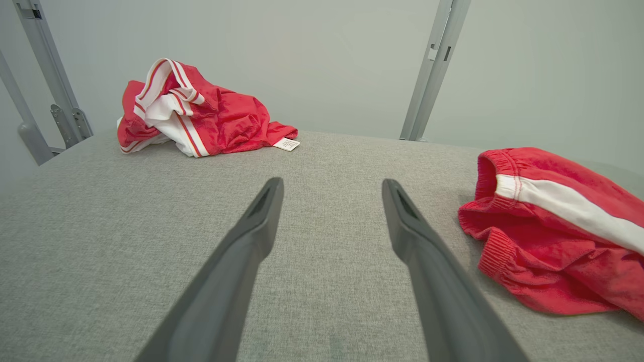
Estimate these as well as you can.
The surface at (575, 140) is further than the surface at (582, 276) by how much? approx. 0.563 meters
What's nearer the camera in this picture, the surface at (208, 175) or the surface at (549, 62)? the surface at (208, 175)
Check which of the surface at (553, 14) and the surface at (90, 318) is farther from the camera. the surface at (553, 14)
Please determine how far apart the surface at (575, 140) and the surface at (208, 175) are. approx. 1.040 meters
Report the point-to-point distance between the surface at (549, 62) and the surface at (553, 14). approx. 0.116 meters
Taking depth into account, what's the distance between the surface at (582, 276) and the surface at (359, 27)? approx. 0.607 meters
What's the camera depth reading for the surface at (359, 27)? approx. 0.591 meters
